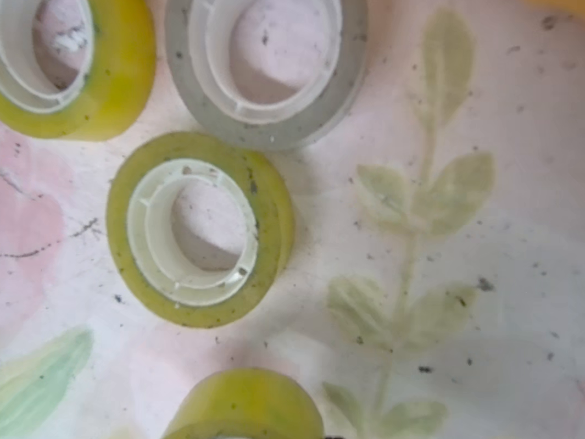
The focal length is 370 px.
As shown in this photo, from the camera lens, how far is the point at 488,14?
0.093 meters

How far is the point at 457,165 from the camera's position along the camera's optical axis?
0.323 ft

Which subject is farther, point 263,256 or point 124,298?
point 124,298

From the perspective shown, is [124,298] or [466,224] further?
[124,298]

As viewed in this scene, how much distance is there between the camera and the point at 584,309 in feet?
0.317

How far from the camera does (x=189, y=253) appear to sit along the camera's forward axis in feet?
0.383

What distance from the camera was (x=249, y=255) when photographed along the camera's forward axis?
0.096 metres

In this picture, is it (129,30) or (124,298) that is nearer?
(129,30)

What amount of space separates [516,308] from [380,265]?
0.126 feet

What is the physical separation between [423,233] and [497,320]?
0.031 metres

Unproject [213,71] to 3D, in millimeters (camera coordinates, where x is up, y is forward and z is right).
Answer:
(33, 93, -19)

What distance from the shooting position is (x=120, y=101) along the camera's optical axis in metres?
0.102

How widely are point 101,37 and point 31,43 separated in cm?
3.4

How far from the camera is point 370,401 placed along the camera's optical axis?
0.365 ft

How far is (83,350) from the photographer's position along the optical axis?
5.06 inches

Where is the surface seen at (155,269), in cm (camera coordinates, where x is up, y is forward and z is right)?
(-1.3, 10.1, -3.7)

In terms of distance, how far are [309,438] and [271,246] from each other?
1.71 inches

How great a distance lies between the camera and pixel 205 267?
0.117m

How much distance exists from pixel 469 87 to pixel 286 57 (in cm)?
4.7

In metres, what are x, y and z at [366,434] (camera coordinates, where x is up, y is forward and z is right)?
(-0.064, 0.113, 0.024)

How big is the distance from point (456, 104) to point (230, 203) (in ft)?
0.218
